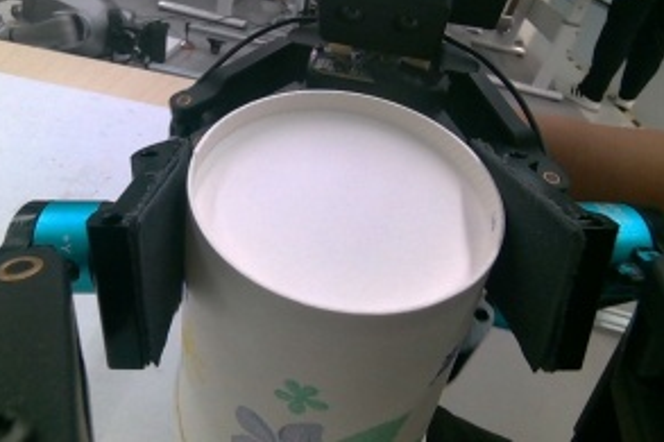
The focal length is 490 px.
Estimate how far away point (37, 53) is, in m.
0.565
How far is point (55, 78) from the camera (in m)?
0.513
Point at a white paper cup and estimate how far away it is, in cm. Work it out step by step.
Location: (347, 209)
Opposite edges: (189, 262), (483, 278)
Apparent span = sqrt((483 - 189)^2 + (278 - 262)^2) = 294 px
Physical span: about 4.8 cm
Depth = focal length * physical span / apparent span = 490 * 4.8 / 294 = 8.0 cm
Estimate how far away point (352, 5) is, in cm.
15.5
